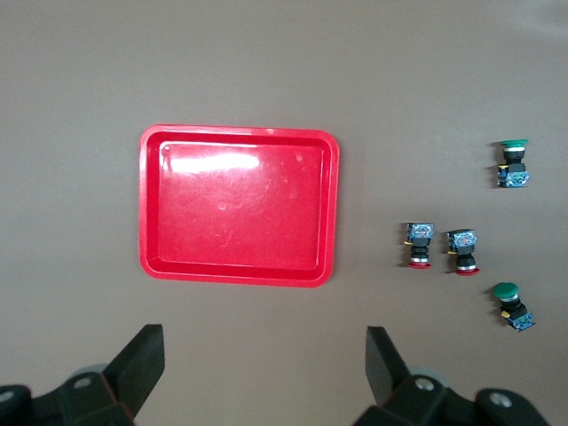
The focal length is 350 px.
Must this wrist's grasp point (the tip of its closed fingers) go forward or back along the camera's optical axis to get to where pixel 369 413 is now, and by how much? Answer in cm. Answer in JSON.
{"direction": "back", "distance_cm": 7.9}

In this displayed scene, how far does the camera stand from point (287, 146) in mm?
592

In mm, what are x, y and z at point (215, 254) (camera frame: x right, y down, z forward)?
(-128, 67, 616)

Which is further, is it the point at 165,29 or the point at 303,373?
the point at 303,373

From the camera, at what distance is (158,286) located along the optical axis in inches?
24.67

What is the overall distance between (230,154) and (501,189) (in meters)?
0.475

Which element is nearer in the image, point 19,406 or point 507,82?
point 19,406

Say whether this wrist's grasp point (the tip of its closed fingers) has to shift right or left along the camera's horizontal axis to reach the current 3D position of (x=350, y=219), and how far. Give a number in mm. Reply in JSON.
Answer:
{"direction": "right", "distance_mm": 121}

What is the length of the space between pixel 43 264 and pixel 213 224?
32.8 centimetres

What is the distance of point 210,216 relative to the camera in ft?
1.998

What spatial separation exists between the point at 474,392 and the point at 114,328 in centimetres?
67.9

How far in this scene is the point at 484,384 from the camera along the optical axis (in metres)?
0.630

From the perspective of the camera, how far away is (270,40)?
0.575m

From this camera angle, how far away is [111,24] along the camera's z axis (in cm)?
58.0

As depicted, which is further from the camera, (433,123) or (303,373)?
(303,373)

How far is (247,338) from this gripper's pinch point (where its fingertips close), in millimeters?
500

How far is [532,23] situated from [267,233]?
1.839 feet

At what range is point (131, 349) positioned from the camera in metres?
0.126

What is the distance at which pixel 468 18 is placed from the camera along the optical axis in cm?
56.3

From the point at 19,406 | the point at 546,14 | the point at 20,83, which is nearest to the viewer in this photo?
the point at 19,406

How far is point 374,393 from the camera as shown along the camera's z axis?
132 mm

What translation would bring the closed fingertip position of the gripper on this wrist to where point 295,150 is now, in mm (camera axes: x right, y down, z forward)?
(26, -176, 428)

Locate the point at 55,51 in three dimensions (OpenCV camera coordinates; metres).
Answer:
(-0.398, -0.285, 0.587)

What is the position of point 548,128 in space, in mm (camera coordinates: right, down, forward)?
(445, -150, 578)

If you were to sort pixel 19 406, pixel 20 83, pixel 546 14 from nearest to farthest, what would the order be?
1. pixel 19 406
2. pixel 546 14
3. pixel 20 83

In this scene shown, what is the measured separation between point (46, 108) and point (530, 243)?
0.883 metres

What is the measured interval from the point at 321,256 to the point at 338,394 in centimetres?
26.9
